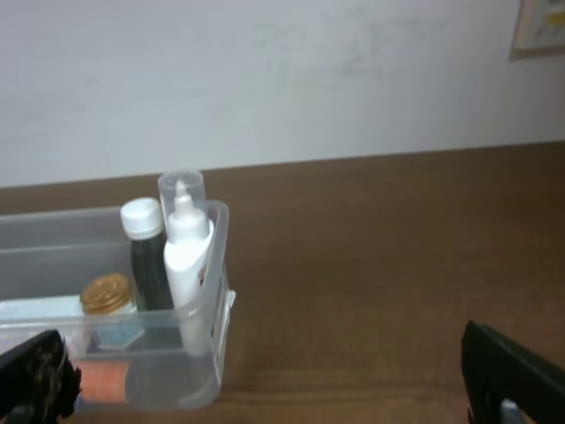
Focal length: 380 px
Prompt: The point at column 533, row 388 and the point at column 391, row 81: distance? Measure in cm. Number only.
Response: 55.4

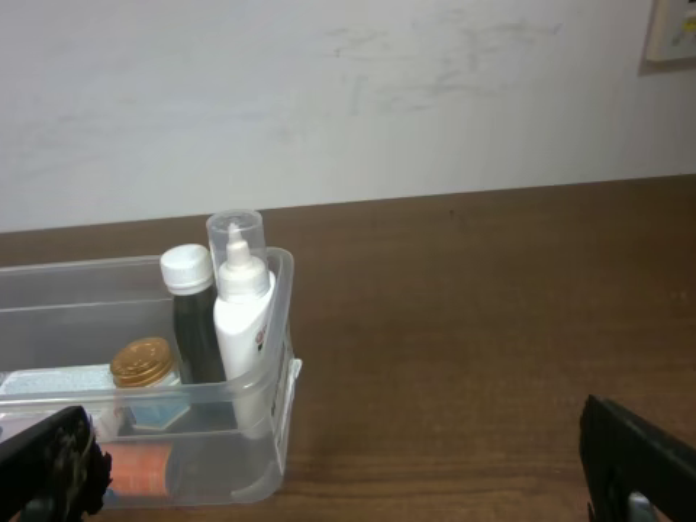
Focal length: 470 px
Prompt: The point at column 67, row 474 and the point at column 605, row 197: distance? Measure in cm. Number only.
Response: 61.5

